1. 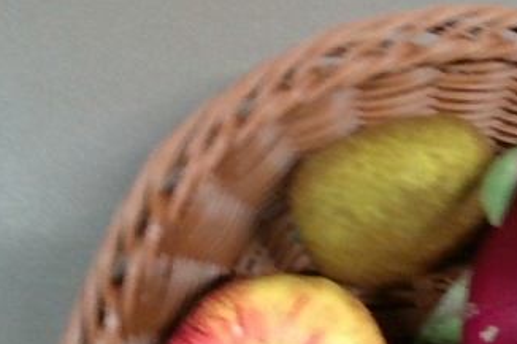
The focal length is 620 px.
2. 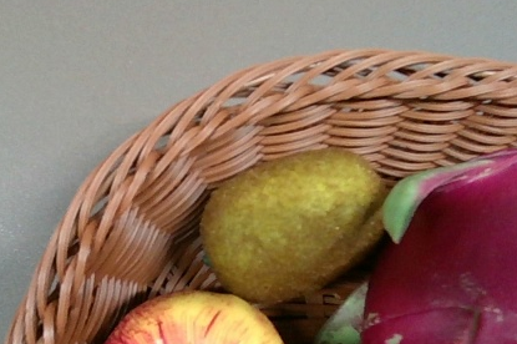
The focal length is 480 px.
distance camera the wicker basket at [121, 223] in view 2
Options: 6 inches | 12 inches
6 inches
